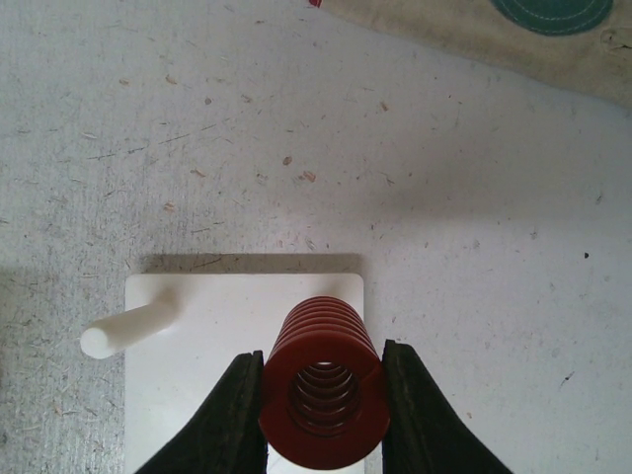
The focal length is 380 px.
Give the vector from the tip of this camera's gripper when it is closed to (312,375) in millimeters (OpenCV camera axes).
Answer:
(-1, 6, 10)

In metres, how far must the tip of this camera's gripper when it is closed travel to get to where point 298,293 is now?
0.097

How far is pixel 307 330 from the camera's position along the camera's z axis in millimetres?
93

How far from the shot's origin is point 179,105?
0.209 meters

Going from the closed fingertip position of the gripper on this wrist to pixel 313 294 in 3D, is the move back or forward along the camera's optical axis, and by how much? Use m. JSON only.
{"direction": "forward", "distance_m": 0.098}

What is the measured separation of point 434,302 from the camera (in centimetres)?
20.5

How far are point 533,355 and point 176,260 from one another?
199mm

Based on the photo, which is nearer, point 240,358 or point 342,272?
point 240,358

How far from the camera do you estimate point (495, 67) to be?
0.206m

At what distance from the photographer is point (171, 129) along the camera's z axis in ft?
0.684

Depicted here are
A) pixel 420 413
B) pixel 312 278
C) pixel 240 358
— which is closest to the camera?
pixel 420 413

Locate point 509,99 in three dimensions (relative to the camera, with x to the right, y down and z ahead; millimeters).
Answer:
(107, -74, 207)

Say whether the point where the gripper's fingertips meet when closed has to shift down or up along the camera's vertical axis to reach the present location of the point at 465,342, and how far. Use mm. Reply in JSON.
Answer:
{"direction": "down", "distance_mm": 24}

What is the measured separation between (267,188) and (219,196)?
26mm

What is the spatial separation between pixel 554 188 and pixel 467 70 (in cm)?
7.9

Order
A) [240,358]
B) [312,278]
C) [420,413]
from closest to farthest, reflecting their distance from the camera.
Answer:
[420,413] < [240,358] < [312,278]

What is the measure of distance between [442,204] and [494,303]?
0.060 m

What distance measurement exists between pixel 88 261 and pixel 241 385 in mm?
171

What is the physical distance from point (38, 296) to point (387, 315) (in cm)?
18.9

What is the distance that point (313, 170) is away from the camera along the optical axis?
207 millimetres

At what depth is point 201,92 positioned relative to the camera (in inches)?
8.22

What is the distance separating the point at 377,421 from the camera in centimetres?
8.8

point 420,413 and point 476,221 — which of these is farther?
point 476,221

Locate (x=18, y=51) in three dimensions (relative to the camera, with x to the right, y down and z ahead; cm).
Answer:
(-16.3, -10.1, 21.0)

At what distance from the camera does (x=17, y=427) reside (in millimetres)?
204

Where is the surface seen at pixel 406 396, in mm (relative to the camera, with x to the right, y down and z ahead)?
(16, 28, 67)

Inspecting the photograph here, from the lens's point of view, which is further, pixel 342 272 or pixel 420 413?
pixel 342 272
